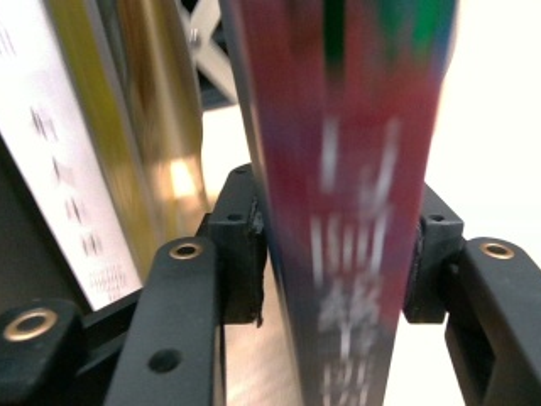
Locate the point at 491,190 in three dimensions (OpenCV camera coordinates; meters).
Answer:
(0.162, -0.009, 0.258)

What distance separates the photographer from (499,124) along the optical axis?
0.846ft

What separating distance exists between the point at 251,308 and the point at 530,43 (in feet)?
0.829

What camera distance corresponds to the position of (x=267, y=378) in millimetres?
164

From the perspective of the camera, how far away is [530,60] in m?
0.226

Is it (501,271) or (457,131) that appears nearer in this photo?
(501,271)

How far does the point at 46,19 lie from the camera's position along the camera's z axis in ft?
0.199

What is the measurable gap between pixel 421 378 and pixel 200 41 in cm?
21.4

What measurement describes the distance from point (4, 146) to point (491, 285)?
90 mm

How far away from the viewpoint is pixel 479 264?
6.7 centimetres

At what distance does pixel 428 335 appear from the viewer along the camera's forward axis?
175 millimetres

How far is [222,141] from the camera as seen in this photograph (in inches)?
12.78

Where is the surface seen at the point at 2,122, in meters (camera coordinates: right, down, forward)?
(-0.047, -0.014, 0.067)

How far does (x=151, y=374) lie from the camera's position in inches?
1.89

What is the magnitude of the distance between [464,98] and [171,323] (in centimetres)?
29.6

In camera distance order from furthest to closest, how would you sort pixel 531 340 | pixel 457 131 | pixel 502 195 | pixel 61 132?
pixel 457 131 → pixel 502 195 → pixel 61 132 → pixel 531 340

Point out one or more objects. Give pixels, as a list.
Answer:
- red book [352, 195]

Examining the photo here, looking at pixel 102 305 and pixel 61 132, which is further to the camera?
pixel 102 305
